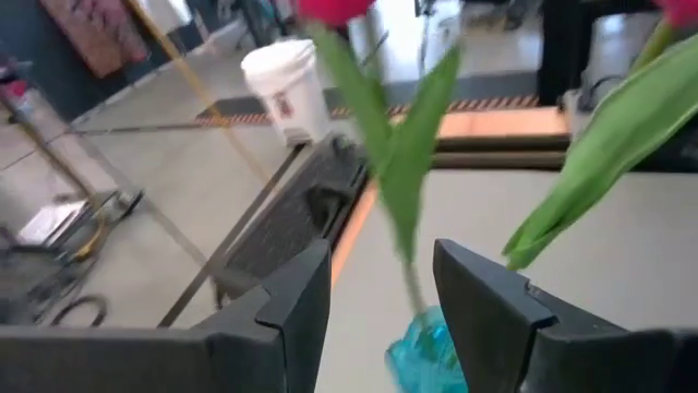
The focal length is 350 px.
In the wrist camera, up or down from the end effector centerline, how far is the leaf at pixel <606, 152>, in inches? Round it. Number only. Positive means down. -1
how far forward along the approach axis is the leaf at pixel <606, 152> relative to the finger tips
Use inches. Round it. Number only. 1
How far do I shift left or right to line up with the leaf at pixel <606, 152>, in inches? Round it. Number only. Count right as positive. 3
